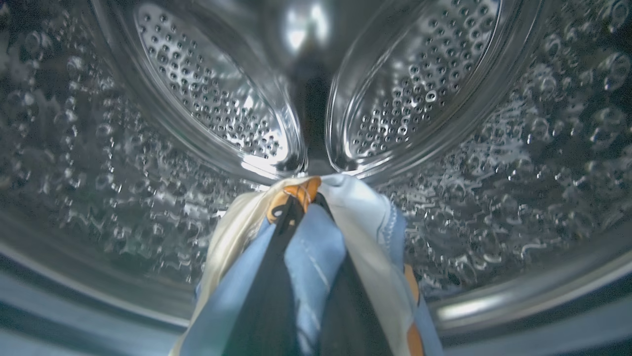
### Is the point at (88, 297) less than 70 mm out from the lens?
No.

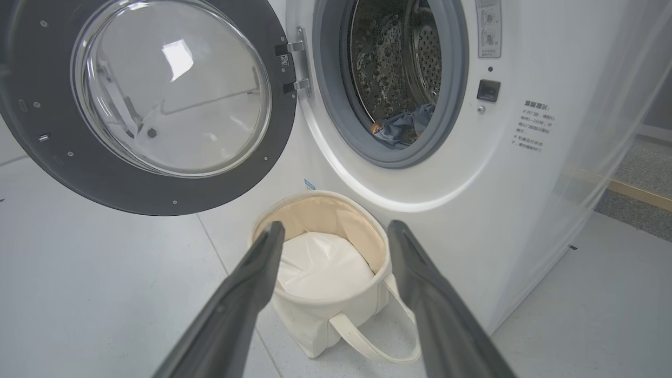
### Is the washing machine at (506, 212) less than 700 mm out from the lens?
Yes.

